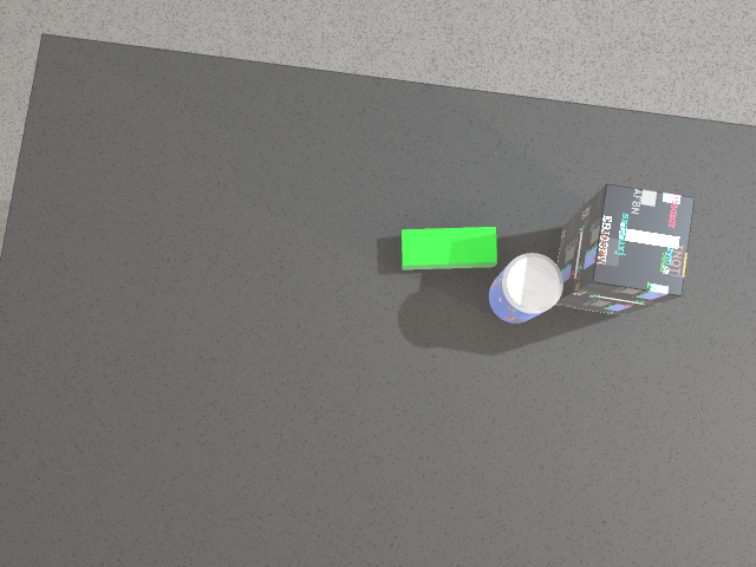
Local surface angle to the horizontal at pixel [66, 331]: 0 degrees
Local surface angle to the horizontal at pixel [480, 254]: 0 degrees
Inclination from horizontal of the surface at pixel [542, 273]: 0 degrees
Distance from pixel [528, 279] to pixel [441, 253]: 12.7 cm
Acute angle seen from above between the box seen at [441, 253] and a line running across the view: 2 degrees
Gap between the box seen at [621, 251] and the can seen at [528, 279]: 1.0 cm
